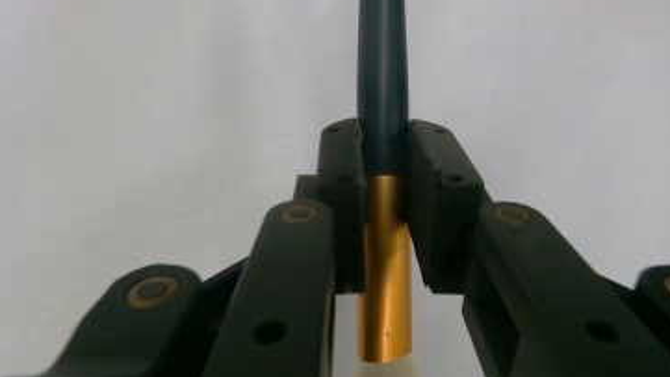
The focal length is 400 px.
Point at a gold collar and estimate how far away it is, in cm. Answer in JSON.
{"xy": [383, 277], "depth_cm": 10.4}
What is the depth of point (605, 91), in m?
0.176
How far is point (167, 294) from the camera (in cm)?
6.2
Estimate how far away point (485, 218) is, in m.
0.080
